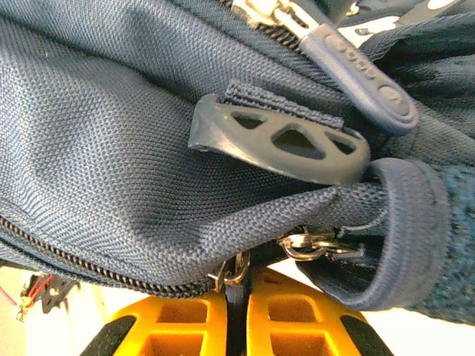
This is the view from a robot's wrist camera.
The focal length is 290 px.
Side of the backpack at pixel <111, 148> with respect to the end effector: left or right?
left
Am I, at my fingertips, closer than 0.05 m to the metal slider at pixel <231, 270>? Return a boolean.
true
